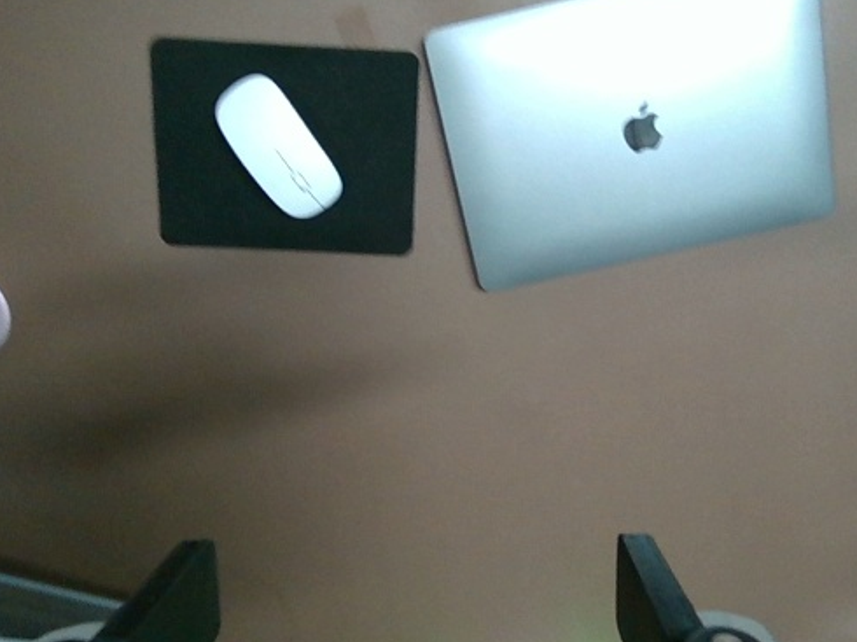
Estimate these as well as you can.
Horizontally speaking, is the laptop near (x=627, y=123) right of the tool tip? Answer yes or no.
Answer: Yes.
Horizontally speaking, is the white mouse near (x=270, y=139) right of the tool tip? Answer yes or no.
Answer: No.
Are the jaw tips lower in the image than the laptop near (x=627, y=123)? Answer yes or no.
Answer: Yes.
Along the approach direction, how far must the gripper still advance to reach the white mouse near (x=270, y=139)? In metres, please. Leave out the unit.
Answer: 0.362
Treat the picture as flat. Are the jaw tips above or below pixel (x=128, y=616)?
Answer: Above.
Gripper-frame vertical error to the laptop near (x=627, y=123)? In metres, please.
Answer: 0.165 up
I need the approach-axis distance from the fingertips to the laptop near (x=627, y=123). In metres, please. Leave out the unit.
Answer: 0.385
